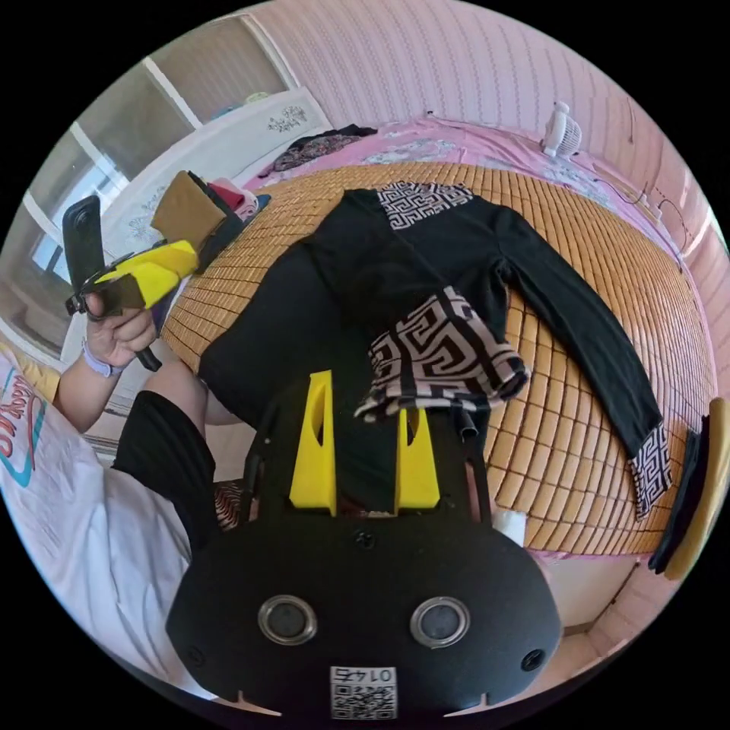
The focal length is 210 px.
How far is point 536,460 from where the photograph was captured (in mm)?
168

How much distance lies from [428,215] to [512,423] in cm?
36.2

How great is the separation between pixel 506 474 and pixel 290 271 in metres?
0.430

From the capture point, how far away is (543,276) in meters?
0.221

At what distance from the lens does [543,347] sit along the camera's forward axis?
7.91 inches

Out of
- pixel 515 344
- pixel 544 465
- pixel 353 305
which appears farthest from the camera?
pixel 353 305

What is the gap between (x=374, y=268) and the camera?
0.945 feet

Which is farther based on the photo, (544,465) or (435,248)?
(435,248)

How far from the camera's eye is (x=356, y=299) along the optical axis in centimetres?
28.0

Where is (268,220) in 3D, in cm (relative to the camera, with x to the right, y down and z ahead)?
(-28.6, -44.6, 48.9)

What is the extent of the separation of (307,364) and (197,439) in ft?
0.927

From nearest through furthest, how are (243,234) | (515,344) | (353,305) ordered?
(515,344) → (353,305) → (243,234)

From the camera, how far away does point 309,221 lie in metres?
0.417

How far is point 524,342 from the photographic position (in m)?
0.210

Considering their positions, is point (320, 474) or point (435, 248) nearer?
point (320, 474)

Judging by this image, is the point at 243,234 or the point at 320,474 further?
the point at 243,234

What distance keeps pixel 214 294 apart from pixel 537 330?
63.4 centimetres

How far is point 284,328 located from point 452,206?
375mm

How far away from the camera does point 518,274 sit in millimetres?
226

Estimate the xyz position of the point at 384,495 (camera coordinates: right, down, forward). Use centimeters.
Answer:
(1.8, 12.8, 20.3)

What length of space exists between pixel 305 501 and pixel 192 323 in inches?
22.46

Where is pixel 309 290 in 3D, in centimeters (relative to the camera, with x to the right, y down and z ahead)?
(-9.1, -13.1, 31.3)

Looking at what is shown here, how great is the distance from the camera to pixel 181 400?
0.330 metres
